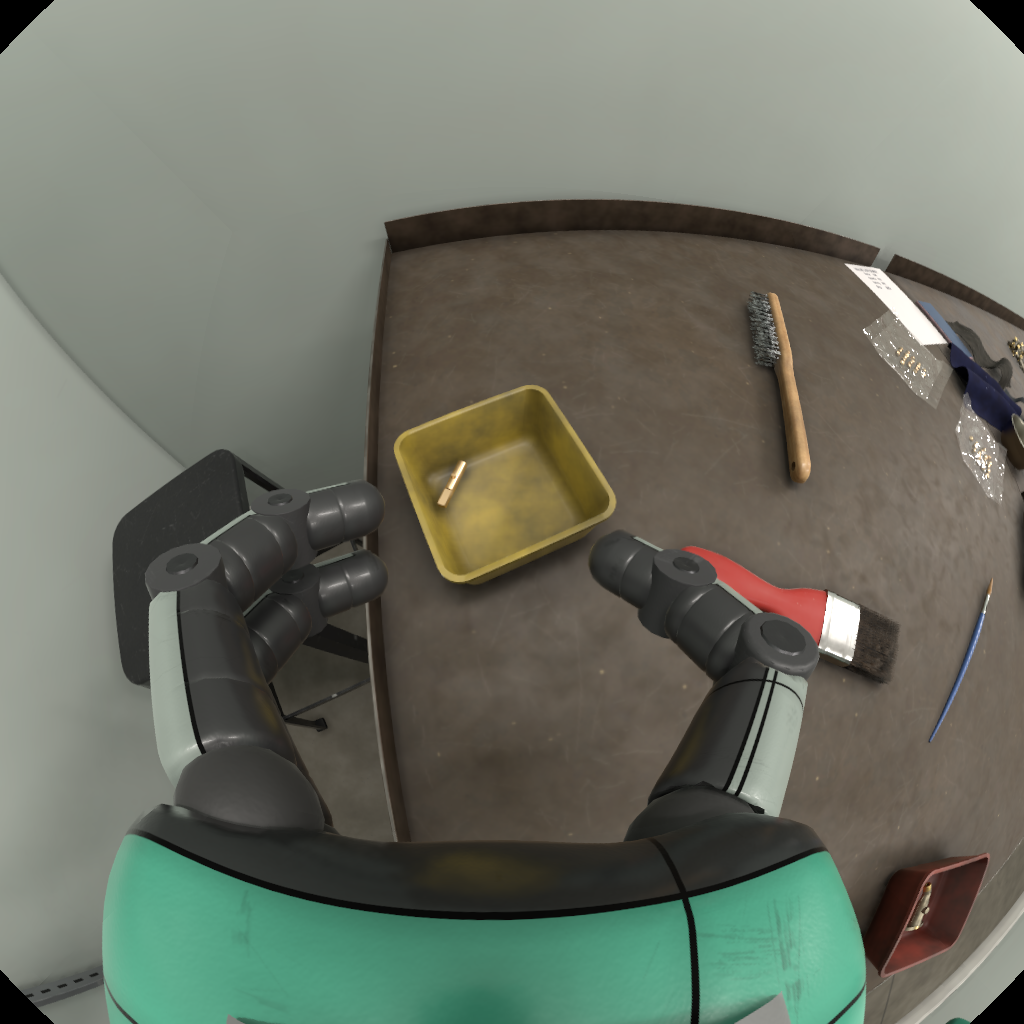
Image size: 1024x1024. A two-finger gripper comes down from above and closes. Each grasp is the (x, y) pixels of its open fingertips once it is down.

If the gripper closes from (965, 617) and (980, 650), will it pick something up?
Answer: Yes

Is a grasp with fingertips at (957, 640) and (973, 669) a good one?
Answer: Yes

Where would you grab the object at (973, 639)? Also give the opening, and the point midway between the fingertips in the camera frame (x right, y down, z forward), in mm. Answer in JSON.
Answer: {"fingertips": [[960, 631], [976, 662]], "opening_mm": 48, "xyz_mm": [461, 137, 215]}

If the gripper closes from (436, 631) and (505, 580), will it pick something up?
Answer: No

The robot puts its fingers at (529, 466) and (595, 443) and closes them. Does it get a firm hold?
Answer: Yes

